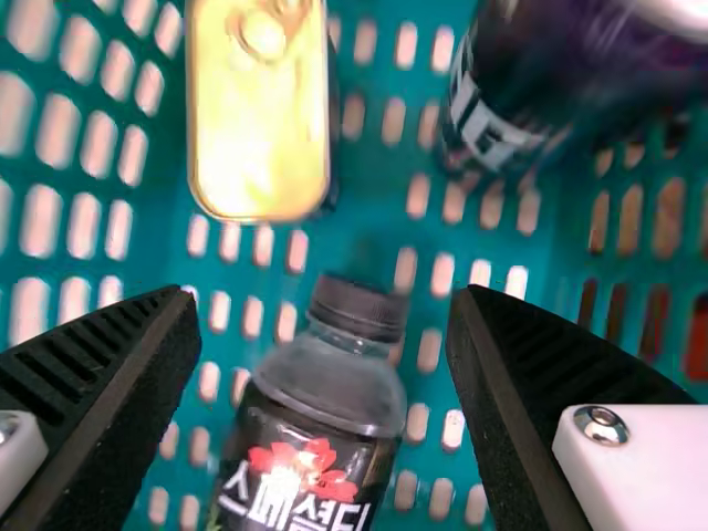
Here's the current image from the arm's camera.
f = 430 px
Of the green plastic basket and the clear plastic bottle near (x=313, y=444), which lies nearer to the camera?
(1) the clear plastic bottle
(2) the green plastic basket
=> 1
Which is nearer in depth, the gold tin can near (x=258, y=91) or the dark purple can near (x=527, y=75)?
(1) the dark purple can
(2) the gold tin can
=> 1
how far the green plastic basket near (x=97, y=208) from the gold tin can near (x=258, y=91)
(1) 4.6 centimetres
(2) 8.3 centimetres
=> 2
